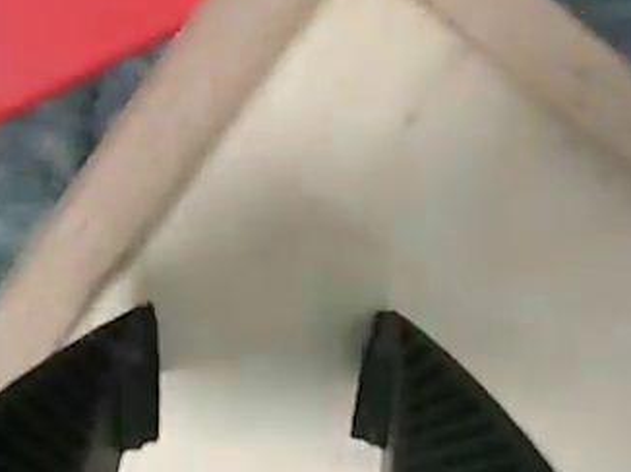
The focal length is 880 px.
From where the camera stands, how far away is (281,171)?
0.13 meters

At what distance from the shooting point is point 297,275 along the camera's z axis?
0.433 ft

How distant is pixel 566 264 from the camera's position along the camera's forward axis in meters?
0.14

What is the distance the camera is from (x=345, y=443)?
14.3 centimetres

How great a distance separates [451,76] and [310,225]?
2.9 cm

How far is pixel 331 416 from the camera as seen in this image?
0.14 m

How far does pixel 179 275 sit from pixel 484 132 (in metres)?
0.05

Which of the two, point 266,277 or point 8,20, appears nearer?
point 8,20

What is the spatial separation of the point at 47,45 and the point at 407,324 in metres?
0.06

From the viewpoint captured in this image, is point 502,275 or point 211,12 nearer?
point 211,12

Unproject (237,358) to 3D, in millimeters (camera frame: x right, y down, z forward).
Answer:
(-12, 19, 136)

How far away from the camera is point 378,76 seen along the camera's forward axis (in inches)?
4.81

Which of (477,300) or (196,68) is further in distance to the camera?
(477,300)

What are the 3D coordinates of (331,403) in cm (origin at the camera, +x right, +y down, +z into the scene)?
(0.2, 2.6, 14.0)

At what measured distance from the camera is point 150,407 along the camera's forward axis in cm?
11.5

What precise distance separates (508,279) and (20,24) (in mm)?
79

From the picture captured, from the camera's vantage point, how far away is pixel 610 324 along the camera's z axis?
141 mm

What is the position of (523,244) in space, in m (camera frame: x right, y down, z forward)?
(0.030, 0.001, 0.134)

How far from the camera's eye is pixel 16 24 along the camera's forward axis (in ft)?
0.36
